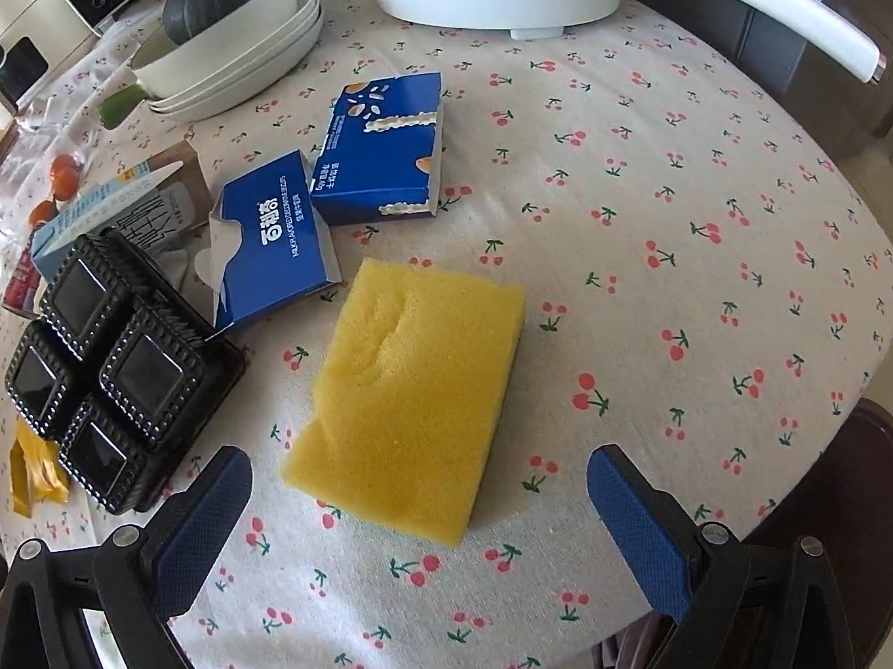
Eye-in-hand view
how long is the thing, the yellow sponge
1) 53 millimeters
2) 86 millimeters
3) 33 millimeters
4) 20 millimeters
2
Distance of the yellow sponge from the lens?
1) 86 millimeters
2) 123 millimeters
2
